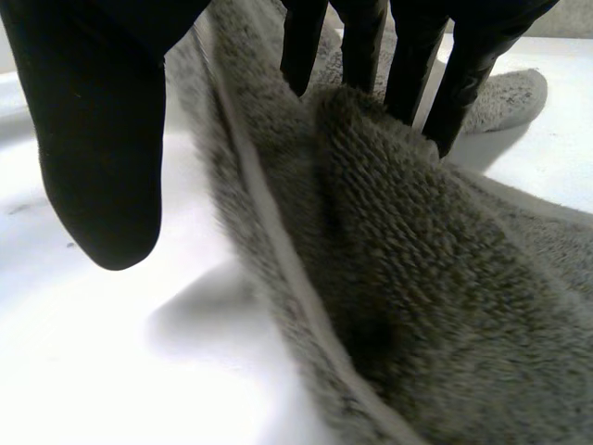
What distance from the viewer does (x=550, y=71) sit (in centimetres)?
43.8

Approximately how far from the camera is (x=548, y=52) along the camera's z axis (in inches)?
19.26

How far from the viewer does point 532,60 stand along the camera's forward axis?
47.4cm

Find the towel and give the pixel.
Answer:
(417, 279)

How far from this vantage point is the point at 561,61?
0.457 m

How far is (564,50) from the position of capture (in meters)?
0.486
